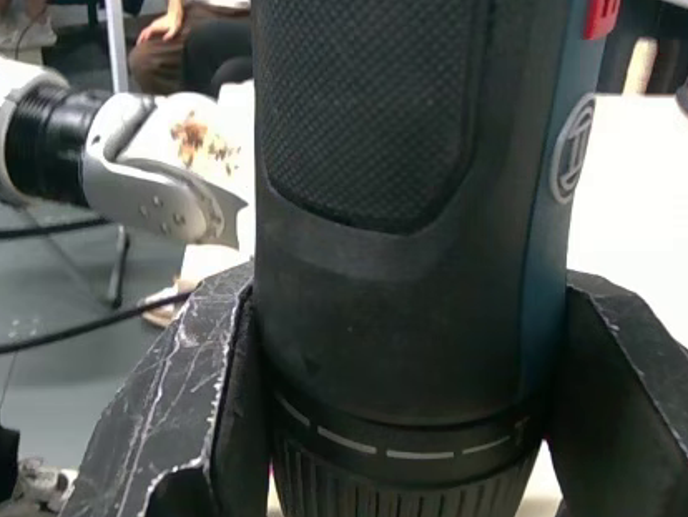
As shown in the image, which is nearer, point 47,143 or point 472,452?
point 472,452

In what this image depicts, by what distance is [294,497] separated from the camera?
0.090 metres

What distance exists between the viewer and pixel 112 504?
0.058 metres

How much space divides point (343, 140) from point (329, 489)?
0.147 ft

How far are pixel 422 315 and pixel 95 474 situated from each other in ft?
0.112

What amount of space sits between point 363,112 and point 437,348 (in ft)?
0.084

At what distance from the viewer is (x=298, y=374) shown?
76mm

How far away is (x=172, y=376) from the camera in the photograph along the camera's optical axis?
0.068 m

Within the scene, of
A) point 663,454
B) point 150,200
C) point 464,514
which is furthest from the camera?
point 150,200

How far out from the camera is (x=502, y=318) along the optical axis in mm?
69

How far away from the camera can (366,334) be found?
0.225ft

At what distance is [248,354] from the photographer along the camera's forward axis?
74 mm

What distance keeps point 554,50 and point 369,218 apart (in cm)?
2.3

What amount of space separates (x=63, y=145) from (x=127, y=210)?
0.040 metres

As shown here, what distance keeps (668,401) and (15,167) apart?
0.299 metres

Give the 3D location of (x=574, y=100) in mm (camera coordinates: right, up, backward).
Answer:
(22, 15, -61)

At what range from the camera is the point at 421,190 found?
2.40 inches

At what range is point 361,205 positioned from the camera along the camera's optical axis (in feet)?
0.207

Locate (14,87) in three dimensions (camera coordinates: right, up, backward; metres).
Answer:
(-0.148, 0.077, -0.286)

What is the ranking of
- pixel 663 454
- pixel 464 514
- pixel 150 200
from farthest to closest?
1. pixel 150 200
2. pixel 464 514
3. pixel 663 454

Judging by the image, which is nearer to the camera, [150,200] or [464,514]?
[464,514]

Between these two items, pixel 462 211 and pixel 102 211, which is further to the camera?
pixel 102 211

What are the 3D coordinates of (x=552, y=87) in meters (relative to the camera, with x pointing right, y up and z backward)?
(0.019, 0.016, -0.059)
